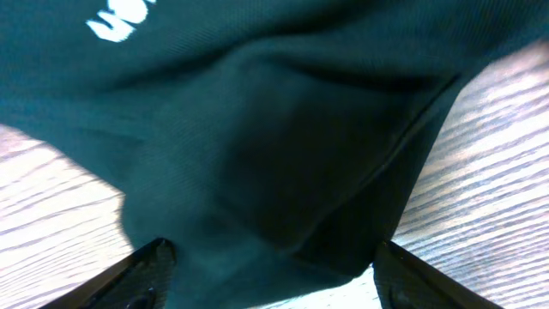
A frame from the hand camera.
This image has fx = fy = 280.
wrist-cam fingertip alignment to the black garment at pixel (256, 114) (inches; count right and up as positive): [-0.2, +1.8]
